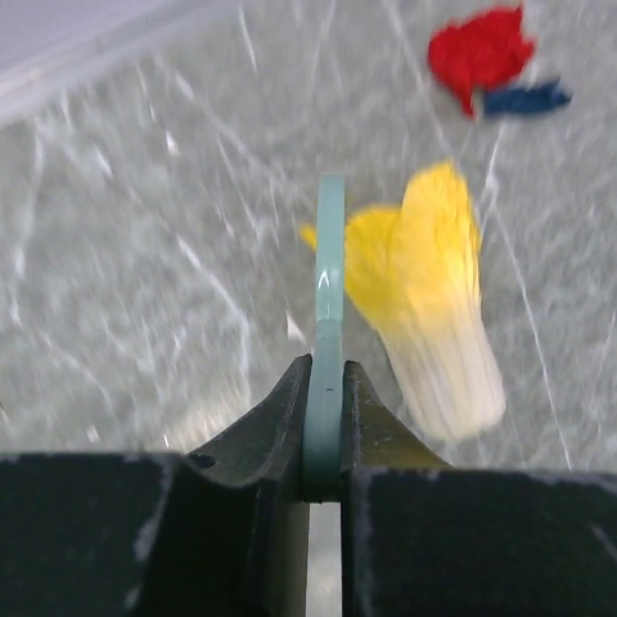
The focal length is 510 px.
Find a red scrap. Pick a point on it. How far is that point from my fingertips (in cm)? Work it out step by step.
Where the fingertips would meet: at (333, 371), depth ≈ 14.9 cm
Red scrap: at (481, 52), depth ≈ 47.5 cm
Ahead = object depth - fingertip depth = 47.5 - 14.9 = 32.6 cm
Right of the fingertips ≈ 12.8 cm
Down from the fingertips ≈ -26.5 cm
Total distance = √(ahead² + right² + down²) = √(32.6² + 12.8² + (-26.5)²) = 43.9 cm
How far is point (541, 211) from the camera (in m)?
0.48
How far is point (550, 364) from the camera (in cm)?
45.2
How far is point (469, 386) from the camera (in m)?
0.36
